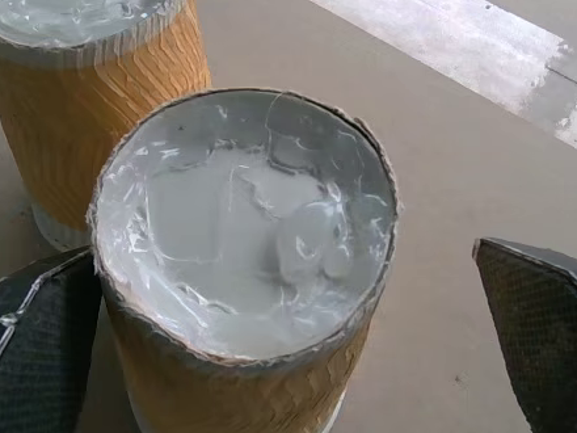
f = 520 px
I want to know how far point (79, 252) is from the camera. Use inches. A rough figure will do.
It's 4 in away.
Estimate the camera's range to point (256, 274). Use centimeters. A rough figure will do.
The camera is 9 cm from point (256, 274).
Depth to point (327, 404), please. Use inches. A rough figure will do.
That's 4 in.
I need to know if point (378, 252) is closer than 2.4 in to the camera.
No
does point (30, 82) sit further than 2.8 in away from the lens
Yes
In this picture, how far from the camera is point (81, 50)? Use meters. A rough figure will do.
Depth: 0.11 m.
